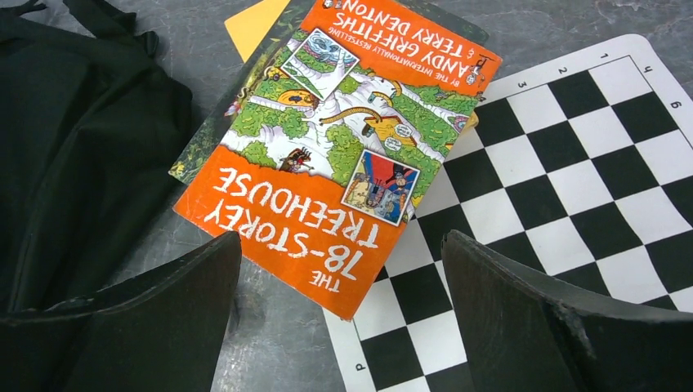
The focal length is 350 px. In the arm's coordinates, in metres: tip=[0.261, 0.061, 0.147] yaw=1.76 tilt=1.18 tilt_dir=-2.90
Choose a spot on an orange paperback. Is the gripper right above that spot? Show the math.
Orange paperback: pixel (316, 175)
Where the gripper would land: (355, 256)
Offset right in the picture ≈ -0.023 m
Offset up in the picture ≈ 0.049 m
Picture right, in the arm's axes = (cos(yaw), sin(yaw)) = (cos(1.76), sin(1.76)) = (-0.188, 0.982)
Picture up, in the arm's axes = (-sin(yaw), cos(yaw)) = (-0.982, -0.188)
Move = offset right × picture right + offset up × picture up = -0.023 × (-0.188, 0.982) + 0.049 × (-0.982, -0.188) = (-0.044, -0.032) m
Target = tip + move = (0.261, 0.061) + (-0.044, -0.032) = (0.217, 0.029) m
Length of the move = √((-0.044)² + (-0.032)²) = 0.054 m
Lined up (within 0.02 m)? 0.054 ≥ 0.02, so no
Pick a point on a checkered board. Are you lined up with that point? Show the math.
Checkered board: pixel (561, 185)
Where the gripper would land: (355, 256)
Offset right in the picture ≈ 0.158 m
Offset up in the picture ≈ 0.061 m
Picture right, in the arm's axes = (cos(yaw), sin(yaw)) = (cos(1.76), sin(1.76)) = (-0.188, 0.982)
Picture up, in the arm's axes = (-sin(yaw), cos(yaw)) = (-0.982, -0.188)
Move = offset right × picture right + offset up × picture up = 0.158 × (-0.188, 0.982) + 0.061 × (-0.982, -0.188) = (-0.090, 0.144) m
Target = tip + move = (0.261, 0.061) + (-0.090, 0.144) = (0.171, 0.205) m
Length of the move = √((-0.090)² + 0.144²) = 0.170 m
Lined up (within 0.02 m)? 0.170 ≥ 0.02, so no
